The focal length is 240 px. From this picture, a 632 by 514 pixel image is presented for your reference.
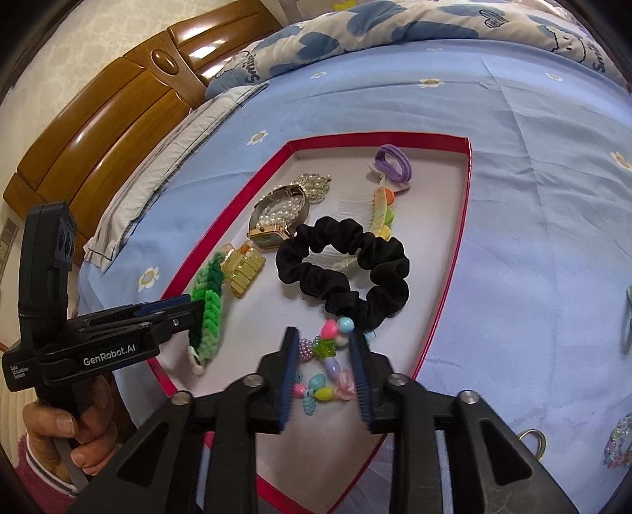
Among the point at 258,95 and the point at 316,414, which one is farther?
the point at 258,95

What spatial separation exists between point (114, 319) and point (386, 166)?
268 millimetres

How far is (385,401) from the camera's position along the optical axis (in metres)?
0.073

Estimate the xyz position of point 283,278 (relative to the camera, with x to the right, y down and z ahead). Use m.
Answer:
(-0.025, 0.004, 0.158)

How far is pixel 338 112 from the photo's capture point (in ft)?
1.037

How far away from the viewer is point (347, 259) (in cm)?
15.2

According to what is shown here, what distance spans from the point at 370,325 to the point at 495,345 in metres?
0.075

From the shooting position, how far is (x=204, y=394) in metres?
0.153

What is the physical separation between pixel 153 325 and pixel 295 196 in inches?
6.33

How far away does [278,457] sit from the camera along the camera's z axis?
0.368 ft

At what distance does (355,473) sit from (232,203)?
24.9 cm

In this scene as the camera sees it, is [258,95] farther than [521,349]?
Yes

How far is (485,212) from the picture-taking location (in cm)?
14.8

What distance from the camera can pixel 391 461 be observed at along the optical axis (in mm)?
93

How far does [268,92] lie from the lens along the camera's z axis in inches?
22.56

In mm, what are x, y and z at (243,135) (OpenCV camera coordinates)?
(-160, -278, 425)

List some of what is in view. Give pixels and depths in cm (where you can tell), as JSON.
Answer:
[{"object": "red-rimmed tray", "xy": [419, 303], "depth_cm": 13.5}, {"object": "colourful bead bracelet", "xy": [324, 368]}, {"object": "pillow", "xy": [316, 44]}, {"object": "black scrunchie", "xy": [344, 269], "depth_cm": 14.7}]

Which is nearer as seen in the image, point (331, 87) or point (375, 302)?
point (375, 302)
